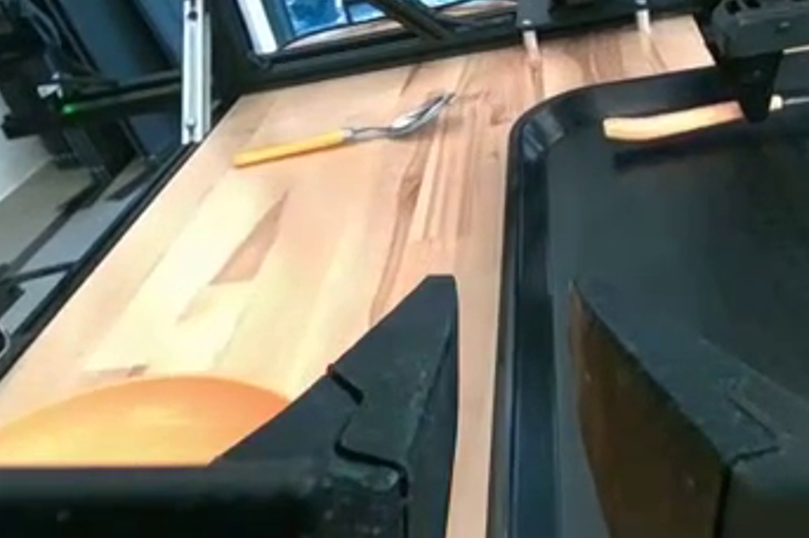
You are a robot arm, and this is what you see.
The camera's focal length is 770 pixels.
What's the left-right separation from the fingertips to the fork near (635, 128)?
(A) 4.5 in left
(B) 4.5 in right
-> B
how far ahead along the gripper direction is the fork near (635, 128)
(A) 15.5 in
(B) 6.5 in
(C) 24.0 in
(D) 10.0 in
-> A
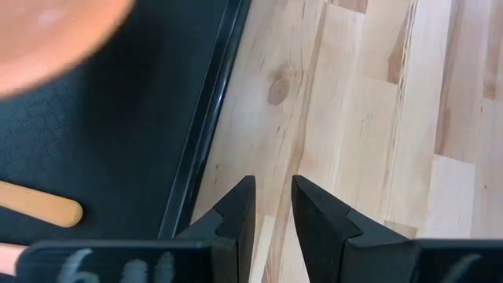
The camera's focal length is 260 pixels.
What's the left-right separation from the fingertips to the tray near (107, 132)?
(A) 5.0 in right
(B) 5.0 in left
-> B
how far ahead along the gripper direction is the tray
(A) 1.7 in
(B) 3.7 in
-> B
